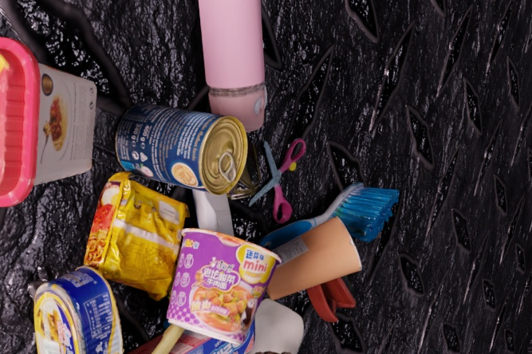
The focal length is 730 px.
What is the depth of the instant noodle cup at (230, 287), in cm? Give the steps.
Endpoints: (233, 236), (203, 334)
Real size ~ 10.6 cm
Apparent size = sqrt((233 - 203)**2 + (334 - 236)**2) = 102 px
Depth = focal length * real size / apparent size = 730 * 10.6 / 102 = 75.9 cm
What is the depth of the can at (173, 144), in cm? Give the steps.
Endpoints: (115, 137), (247, 159)
Real size ~ 13.1 cm
Apparent size = sqrt((247 - 115)**2 + (159 - 137)**2) = 134 px
Depth = focal length * real size / apparent size = 730 * 13.1 / 134 = 71.4 cm
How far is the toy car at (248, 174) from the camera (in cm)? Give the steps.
Endpoints: (253, 141), (230, 199)
Real size ~ 6.9 cm
Apparent size = sqrt((253 - 230)**2 + (199 - 141)**2) = 62 px
Depth = focal length * real size / apparent size = 730 * 6.9 / 62 = 81.2 cm
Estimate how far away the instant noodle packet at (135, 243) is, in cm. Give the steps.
Endpoints: (148, 187), (122, 284)
Real size ~ 10.3 cm
Apparent size = sqrt((148 - 122)**2 + (284 - 187)**2) = 100 px
Depth = focal length * real size / apparent size = 730 * 10.3 / 100 = 75.2 cm
